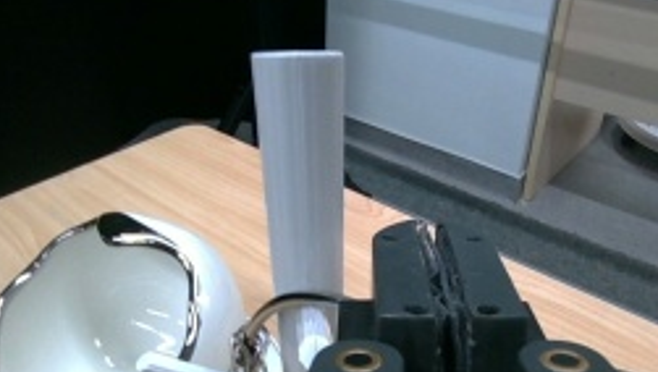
Question: What's the depth of point [318, 286] in this frame?
Answer: 0.15m

Question: Is point [114, 45] located more distant from the camera compared to point [182, 158]?
Answer: yep

Question: distance camera point [376, 195]
Answer: 1.69m

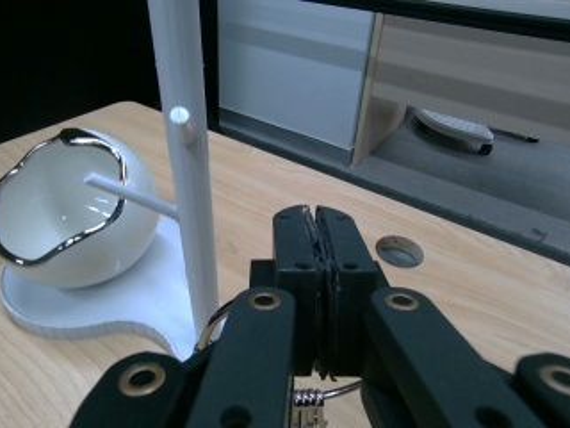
Question: What's the depth of point [219, 234] in this frame?
Answer: 0.42m

Question: Is point [524, 184] located more distant from the camera compared to point [460, 29]?
Answer: yep

Question: distance camera point [508, 66]
Answer: 1.21m

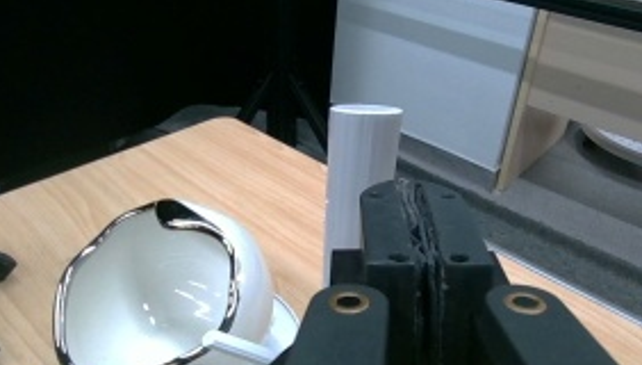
Question: What's the depth of point [590, 103] in this frame?
Answer: 1.32m

Question: Is point [117, 329] located more distant from the camera compared to point [5, 28]?
Answer: nope

Question: distance camera point [92, 299]
Answer: 0.34m

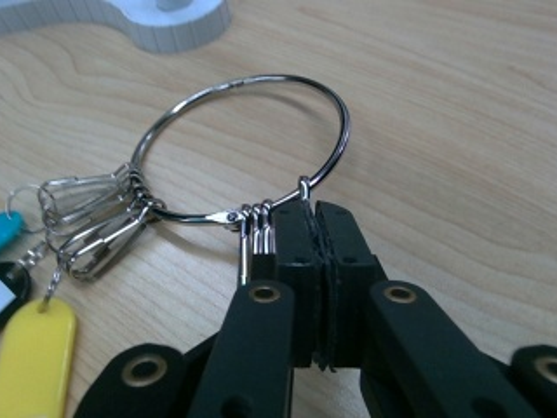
Question: What's the depth of point [161, 279] in this frame?
Answer: 0.13m

Question: Is point [133, 161] located more distant from the camera compared to point [502, 256]?
Answer: yep

Question: distance camera point [352, 293]
Answer: 0.08m

